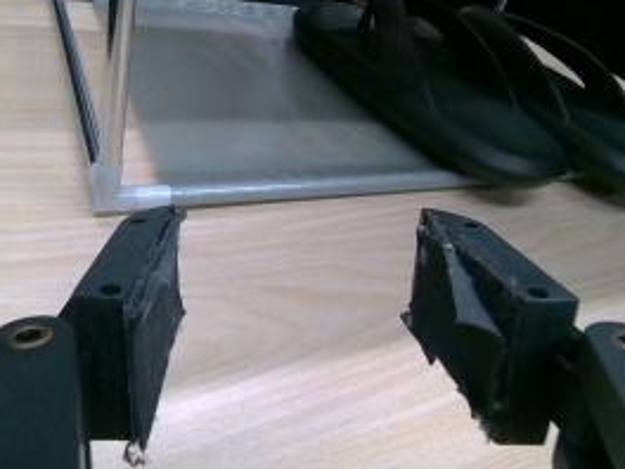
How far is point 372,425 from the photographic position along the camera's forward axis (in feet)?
0.64

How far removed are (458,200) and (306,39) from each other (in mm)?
187

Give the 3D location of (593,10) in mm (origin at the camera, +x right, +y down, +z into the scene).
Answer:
(582, -469, 1131)

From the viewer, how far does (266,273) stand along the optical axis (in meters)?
0.23

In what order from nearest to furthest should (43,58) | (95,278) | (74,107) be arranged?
(95,278), (74,107), (43,58)

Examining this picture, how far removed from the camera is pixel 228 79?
1.144ft

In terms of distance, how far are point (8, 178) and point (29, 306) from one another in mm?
78

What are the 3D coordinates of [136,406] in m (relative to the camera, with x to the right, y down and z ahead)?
(-0.026, 0.025, 0.072)

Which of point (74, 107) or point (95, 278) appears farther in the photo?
point (74, 107)

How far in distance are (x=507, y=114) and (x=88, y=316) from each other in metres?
0.35

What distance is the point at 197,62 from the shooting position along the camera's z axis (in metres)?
0.35

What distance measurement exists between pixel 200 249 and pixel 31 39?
0.22 meters

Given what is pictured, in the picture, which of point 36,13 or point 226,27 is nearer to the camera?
point 36,13

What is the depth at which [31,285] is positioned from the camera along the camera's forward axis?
0.626ft

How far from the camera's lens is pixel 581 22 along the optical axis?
3.790ft

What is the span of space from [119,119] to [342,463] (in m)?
0.15

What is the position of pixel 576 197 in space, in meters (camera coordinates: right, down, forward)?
(0.183, -0.026, 0.381)

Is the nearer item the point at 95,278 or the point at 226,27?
the point at 95,278

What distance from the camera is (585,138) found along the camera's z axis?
0.37 meters

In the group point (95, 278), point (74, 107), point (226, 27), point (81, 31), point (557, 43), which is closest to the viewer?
point (95, 278)

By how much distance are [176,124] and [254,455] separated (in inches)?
7.57

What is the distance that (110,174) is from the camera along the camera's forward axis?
0.21 metres

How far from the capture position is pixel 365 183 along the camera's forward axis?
29.9cm
